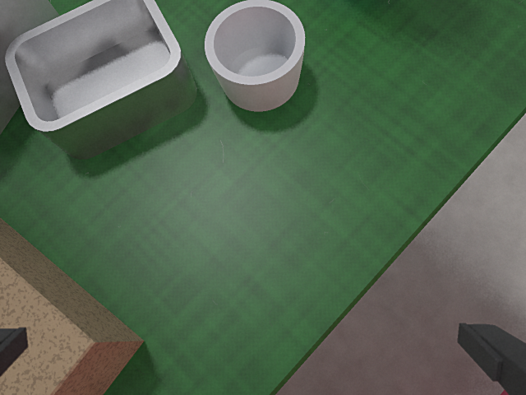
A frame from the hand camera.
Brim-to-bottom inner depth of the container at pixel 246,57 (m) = 0.028
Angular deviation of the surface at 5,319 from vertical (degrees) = 90
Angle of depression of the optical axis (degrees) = 72
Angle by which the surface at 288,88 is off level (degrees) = 84
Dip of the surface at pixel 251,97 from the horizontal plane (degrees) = 84
